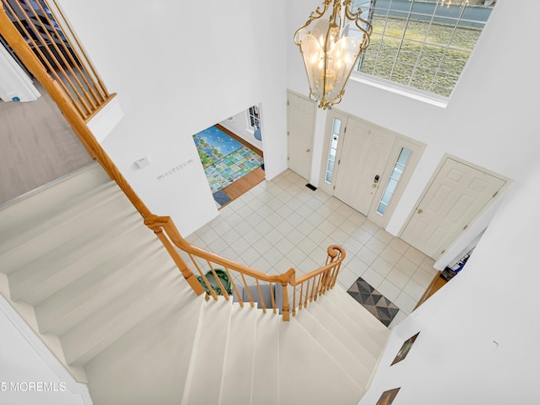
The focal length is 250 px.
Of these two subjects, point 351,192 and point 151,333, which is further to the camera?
point 351,192

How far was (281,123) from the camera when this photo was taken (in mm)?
5435

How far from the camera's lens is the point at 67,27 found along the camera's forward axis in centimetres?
250

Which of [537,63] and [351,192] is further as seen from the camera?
[351,192]

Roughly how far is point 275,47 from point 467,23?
110 inches

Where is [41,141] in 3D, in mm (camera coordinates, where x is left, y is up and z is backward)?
(2581, 692, -2863)

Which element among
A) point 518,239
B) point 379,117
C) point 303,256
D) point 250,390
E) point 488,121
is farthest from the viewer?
point 303,256

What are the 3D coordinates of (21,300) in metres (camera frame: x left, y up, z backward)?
(1.87, -0.74, -1.91)

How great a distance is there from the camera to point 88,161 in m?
2.61

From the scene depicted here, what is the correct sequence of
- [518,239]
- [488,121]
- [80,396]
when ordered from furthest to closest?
[488,121] → [80,396] → [518,239]

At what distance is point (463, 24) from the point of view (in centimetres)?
258

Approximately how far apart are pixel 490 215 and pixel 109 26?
518 centimetres

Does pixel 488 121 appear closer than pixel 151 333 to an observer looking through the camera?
No

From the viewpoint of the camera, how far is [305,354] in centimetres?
232

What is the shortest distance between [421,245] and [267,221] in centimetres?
296

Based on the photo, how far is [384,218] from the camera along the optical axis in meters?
4.74

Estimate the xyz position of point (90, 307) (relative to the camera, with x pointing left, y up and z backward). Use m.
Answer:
(1.46, -0.86, -2.05)

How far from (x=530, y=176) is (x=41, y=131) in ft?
18.1

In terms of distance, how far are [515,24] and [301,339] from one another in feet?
11.9

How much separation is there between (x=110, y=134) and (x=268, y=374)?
331 cm

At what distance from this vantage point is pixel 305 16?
3.82 metres

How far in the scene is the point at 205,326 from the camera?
2296mm

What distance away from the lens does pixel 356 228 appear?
195 inches
